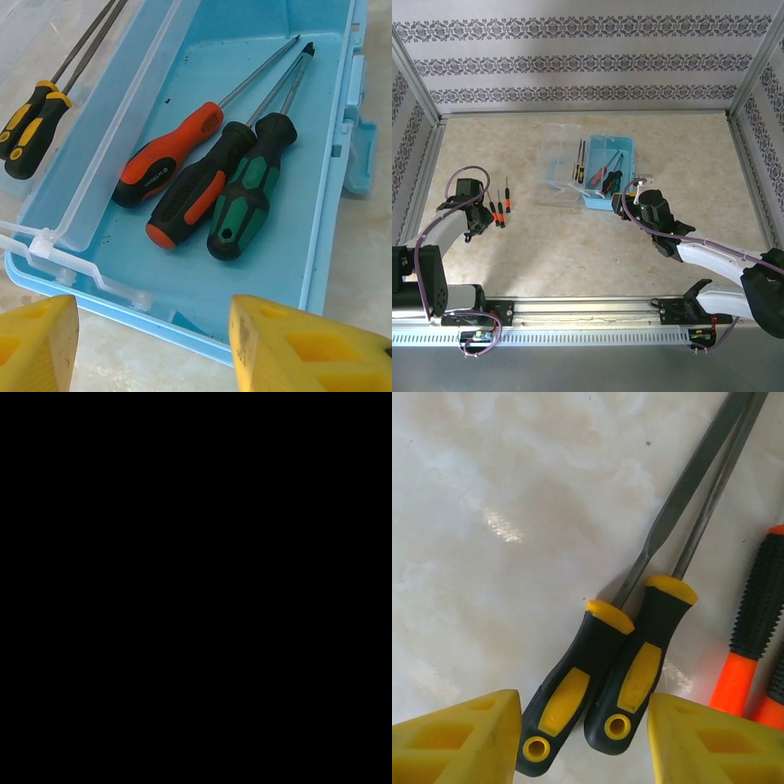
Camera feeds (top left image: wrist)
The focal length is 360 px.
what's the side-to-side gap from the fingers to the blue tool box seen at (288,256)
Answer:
77 mm right.
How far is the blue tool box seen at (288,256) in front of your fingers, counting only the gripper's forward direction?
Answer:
94 mm.
